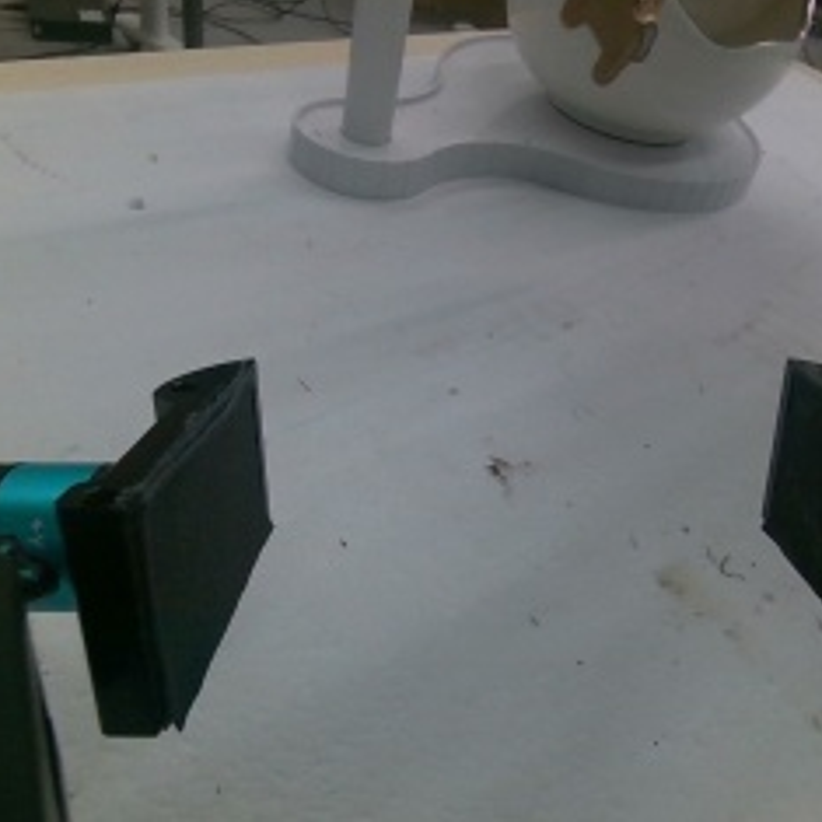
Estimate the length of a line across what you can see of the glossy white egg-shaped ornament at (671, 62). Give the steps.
Actual size ≈ 11.6 cm
Endpoints: (522, 62), (792, 62)
Size in the image = 792 − 522 = 270 px
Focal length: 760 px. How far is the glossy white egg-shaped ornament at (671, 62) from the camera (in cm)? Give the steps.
Distance from the camera = focal length × actual size / size in the image = 760 × 11.6 / 270 = 32.7 cm
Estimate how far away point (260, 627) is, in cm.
15.6
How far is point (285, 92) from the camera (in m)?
0.352
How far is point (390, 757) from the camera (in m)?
0.142
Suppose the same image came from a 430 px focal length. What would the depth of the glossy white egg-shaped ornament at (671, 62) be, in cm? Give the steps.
Distance from the camera = focal length × actual size / size in the image = 430 × 11.6 / 270 = 18.5 cm
